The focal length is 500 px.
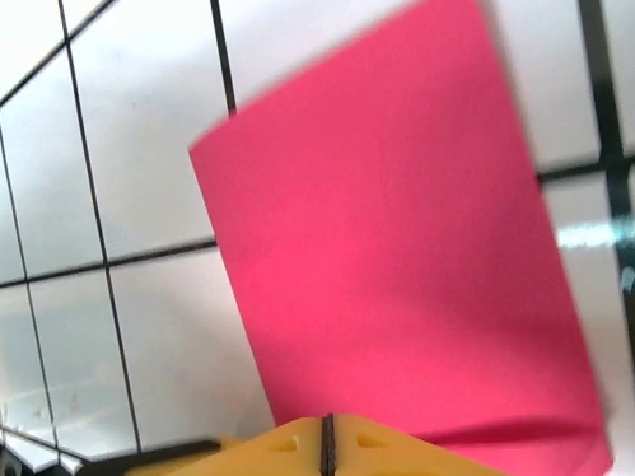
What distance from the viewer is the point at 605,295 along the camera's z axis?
0.309 ft

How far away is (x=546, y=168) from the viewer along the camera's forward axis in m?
0.099

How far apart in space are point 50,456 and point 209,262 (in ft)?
0.704

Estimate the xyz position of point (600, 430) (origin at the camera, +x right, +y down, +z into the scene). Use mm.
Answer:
(56, 38, 97)

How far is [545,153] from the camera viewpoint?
99 millimetres

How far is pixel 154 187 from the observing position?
190mm

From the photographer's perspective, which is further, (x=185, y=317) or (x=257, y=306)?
(x=185, y=317)

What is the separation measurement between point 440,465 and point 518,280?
0.049 m

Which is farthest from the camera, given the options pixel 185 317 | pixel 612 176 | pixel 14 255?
pixel 14 255

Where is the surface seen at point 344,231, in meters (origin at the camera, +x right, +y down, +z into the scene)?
(0.007, -0.002, 0.133)

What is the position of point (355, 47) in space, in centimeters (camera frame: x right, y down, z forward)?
(0.9, -4.7, 12.5)

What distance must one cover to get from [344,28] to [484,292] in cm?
7.3

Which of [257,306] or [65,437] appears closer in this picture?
[257,306]

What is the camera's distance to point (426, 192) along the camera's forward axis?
0.382ft

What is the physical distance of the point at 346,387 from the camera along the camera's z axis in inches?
5.45

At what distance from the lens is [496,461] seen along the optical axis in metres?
0.112

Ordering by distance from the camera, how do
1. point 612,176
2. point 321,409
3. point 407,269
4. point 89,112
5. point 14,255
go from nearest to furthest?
point 612,176 → point 407,269 → point 321,409 → point 89,112 → point 14,255

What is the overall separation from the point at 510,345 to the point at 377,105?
6.3cm

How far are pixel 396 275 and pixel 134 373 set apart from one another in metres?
0.145

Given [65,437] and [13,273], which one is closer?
[65,437]

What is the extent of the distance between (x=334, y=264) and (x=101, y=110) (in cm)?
13.4

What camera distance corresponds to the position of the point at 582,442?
0.099 meters

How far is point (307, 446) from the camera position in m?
0.075
